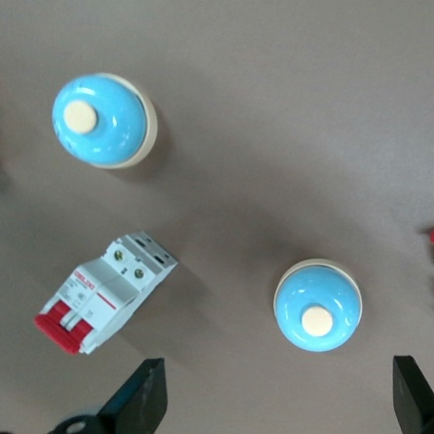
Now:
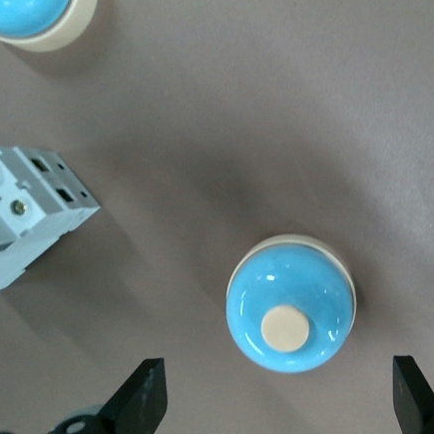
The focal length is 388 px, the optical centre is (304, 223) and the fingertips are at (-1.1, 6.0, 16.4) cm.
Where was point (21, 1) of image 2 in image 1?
[117, 144]
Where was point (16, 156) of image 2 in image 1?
[128, 240]
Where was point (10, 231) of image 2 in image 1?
[135, 289]
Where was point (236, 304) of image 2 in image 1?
[283, 312]
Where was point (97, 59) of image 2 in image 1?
[161, 165]
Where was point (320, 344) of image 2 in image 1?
[341, 328]
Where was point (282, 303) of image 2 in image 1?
[312, 306]
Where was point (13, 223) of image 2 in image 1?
[136, 284]
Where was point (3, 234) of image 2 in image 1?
[132, 292]
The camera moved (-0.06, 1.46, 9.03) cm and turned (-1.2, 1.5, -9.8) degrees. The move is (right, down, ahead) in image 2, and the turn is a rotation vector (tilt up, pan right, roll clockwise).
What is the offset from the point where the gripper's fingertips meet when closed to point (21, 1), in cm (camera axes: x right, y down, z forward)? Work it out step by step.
Match in image 1: (117, 144)
Lens distortion: small
Without the rotation = (117, 144) rotated by (1.2, -1.5, 9.8) degrees = (121, 102)
Shift in y = 102 − 1 = 101 px
Pixels from centre = 102 − 223 = -121 px
Depth = (focal length × move down − pixels from centre × move ahead) / shift = (388 × 1.46 − (-121) × 9.03) / 101 = (566.48 − (-1092.63)) / 101 = 1659.11 / 101 = 16.4 cm
Right of the camera ≈ -12.1 cm
Down from the camera ≈ -9.5 cm
From the fingertips = (right, down, depth) − fingertips = (-12.1, -9.5, 16.4) − (-1.1, 6.0, 16.4) = (-11.0, -15.5, 0.0) cm
Would the fingertips close on that exact spot? no
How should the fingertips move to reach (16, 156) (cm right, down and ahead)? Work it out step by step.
Match in image 1: (128, 240)
Lens distortion: small
Without the rotation = (128, 240) rotated by (1.2, -1.5, 9.8) degrees = (116, 201)
Shift in x = 116 − 16 = 100 px
Pixels from centre = 116 − 304 = -188 px
Depth = (focal length × move right − pixels from centre × move ahead) / shift = (388 × (-0.06) − (-188) × 9.03) / 100 = (-23.28 − (-1697.64)) / 100 = 1674.36 / 100 = 16.7 cm
Right of the camera ≈ -12.6 cm
Down from the camera ≈ -2.9 cm
From the fingertips = (right, down, depth) − fingertips = (-12.6, -2.9, 16.7) − (-1.1, 6.0, 16.4) = (-11.5, -8.9, 0.3) cm
Would the fingertips close on that exact spot? no
